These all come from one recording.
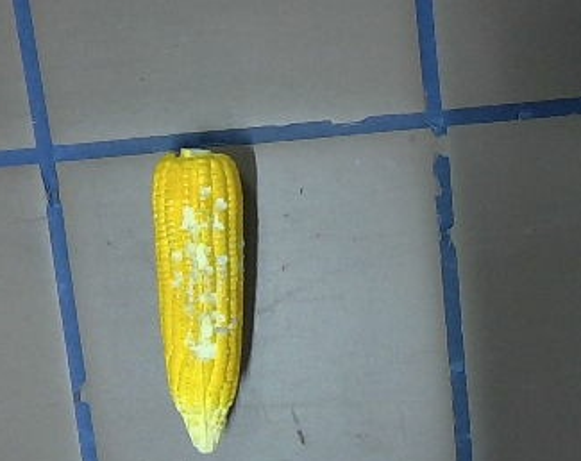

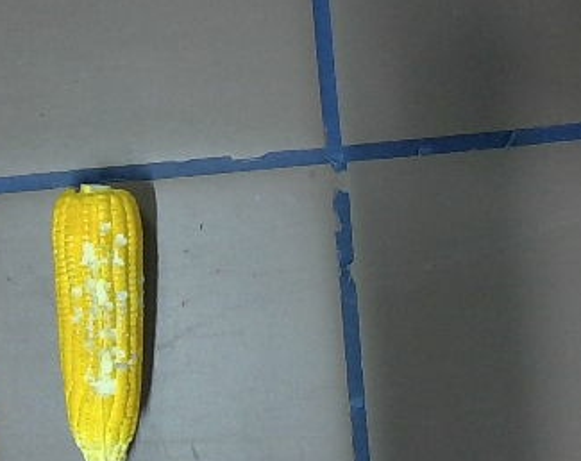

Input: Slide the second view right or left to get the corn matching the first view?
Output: right
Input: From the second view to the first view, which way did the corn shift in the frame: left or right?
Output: right
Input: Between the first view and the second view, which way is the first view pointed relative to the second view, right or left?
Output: left
